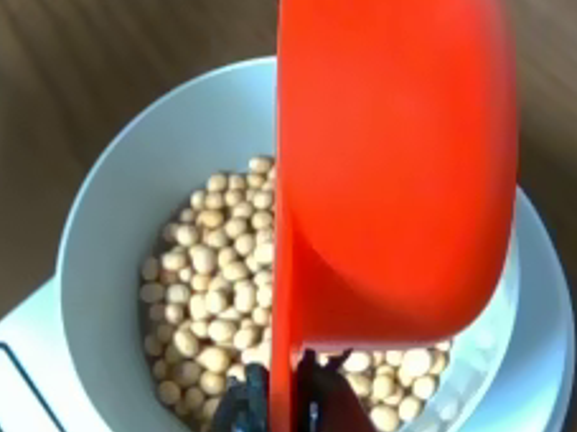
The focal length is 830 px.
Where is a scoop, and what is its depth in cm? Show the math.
Location: (400, 148)
Opposite edges: (277, 182), (511, 188)
Apparent size = √((511 − 277)² + (188 − 182)²) = 234 px
Real size ≈ 2.6 cm
Depth = focal length × real size ÷ apparent size = 830 × 2.6 ÷ 234 = 9.2 cm
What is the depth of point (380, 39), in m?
0.094
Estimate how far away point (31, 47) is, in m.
0.364
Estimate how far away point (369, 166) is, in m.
0.090
